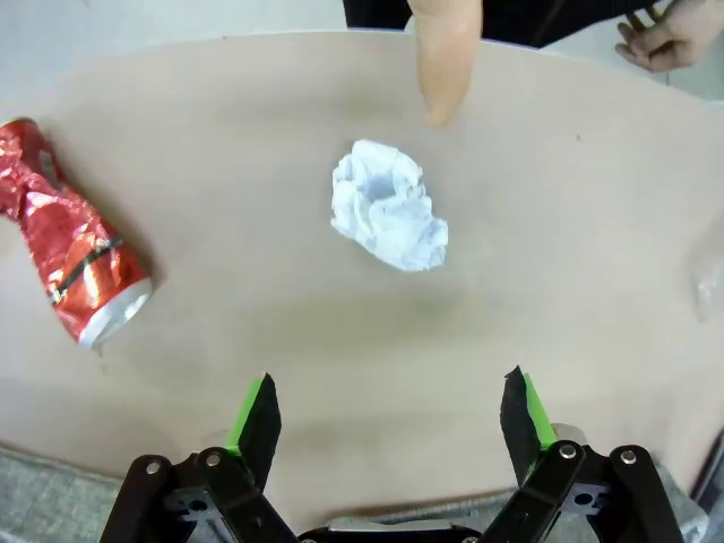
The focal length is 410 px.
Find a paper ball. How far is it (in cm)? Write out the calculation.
Position in the image: (387, 221)
Edge pixels: (335, 168), (447, 243)
Apparent size = sqrt((447 - 335)^2 + (243 - 168)^2) = 135 px
True size ≈ 6.2 cm
Distance = focal length * true size / apparent size = 410 * 6.2 / 135 = 18.8 cm
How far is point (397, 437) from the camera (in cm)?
23.0
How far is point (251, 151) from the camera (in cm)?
19.1
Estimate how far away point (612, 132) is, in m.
0.20
